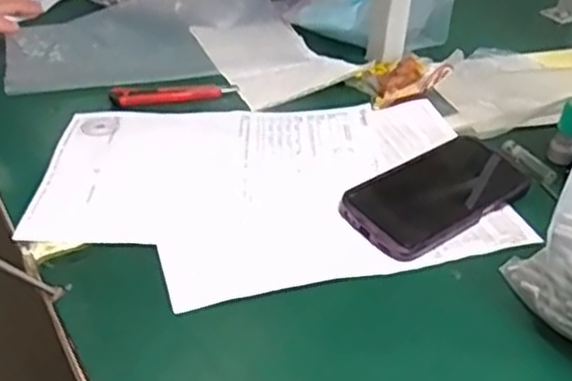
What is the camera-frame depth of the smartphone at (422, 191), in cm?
59.1
